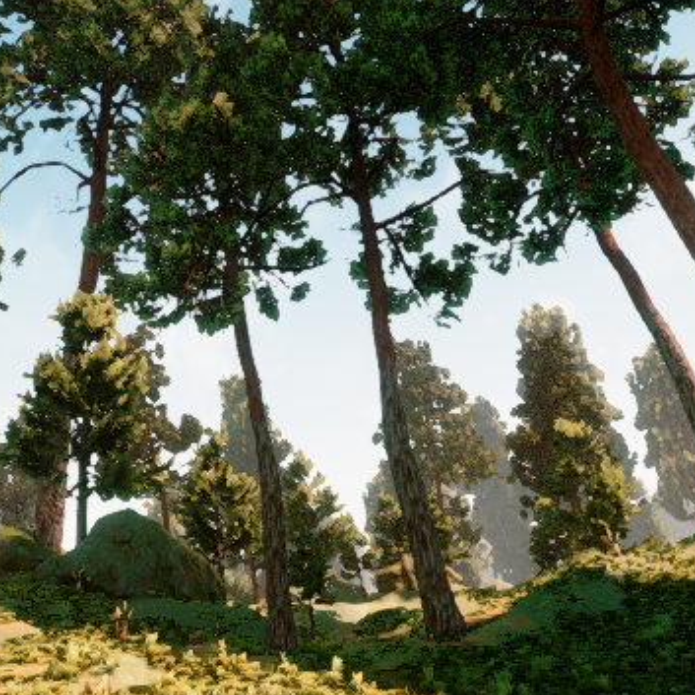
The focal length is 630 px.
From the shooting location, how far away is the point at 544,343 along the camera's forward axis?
62192mm

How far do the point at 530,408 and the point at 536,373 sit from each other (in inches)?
175

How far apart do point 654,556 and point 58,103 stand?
46.1 meters

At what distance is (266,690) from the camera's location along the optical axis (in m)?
9.90

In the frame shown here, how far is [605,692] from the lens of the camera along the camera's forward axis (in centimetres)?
1126

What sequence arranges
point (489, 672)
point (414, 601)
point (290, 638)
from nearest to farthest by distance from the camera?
1. point (489, 672)
2. point (290, 638)
3. point (414, 601)

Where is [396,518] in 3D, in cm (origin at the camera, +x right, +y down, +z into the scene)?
(295, 1174, 4661)

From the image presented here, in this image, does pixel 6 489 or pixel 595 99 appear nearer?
pixel 595 99

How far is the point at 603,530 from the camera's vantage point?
40.6 metres

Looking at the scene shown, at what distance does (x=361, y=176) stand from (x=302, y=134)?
2655 mm

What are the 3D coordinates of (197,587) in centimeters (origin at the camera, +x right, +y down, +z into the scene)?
(-603, 925, 2480)

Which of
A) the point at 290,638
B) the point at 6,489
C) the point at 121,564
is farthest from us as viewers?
the point at 6,489

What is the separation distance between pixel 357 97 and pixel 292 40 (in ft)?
16.8

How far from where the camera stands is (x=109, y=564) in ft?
72.7

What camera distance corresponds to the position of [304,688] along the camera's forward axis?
10.8 meters

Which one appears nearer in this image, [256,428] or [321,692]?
[321,692]

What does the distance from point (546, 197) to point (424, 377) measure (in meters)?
59.5

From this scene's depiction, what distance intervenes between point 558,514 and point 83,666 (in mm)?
36901

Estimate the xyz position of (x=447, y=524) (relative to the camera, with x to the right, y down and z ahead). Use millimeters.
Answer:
(6135, 11454, 44615)

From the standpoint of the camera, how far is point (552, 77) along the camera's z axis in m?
27.6

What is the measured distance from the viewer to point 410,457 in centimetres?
1891

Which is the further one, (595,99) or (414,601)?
(414,601)

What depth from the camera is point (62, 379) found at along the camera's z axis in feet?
85.1
